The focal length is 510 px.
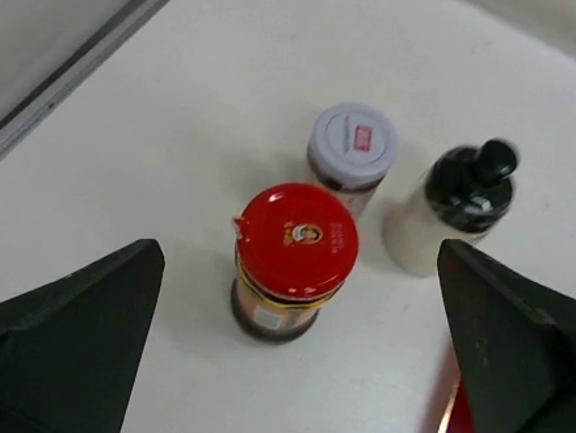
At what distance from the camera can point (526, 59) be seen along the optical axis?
54.4cm

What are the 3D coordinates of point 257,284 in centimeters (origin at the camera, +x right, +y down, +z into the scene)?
(-1.5, 3.4, 26.4)

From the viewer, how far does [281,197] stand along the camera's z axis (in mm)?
275

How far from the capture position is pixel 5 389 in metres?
0.082

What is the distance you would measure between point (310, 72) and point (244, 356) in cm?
27.4

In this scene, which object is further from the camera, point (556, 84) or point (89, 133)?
point (556, 84)

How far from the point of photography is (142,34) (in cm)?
48.9

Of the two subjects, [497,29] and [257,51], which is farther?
[497,29]

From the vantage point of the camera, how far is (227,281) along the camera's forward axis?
1.305 feet

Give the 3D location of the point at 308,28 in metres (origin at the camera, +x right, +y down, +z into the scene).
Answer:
(0.022, -0.195, 0.520)

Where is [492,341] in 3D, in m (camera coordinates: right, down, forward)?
(0.042, 0.026, 0.105)

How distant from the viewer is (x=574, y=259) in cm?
44.5

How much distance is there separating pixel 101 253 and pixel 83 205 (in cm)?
4.5

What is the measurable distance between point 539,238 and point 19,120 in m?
0.463

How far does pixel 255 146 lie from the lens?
0.452 metres

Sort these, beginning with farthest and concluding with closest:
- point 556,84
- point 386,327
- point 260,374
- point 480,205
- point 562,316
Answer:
point 556,84
point 386,327
point 260,374
point 480,205
point 562,316

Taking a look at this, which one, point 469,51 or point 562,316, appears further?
point 469,51

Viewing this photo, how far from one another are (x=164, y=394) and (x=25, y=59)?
331 millimetres

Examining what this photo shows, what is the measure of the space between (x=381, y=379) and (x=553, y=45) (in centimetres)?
43.7

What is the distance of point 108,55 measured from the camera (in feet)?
1.555

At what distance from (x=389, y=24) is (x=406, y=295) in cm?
30.0

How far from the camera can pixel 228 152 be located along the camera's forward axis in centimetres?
44.6

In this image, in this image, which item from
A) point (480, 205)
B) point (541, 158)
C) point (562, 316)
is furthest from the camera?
point (541, 158)
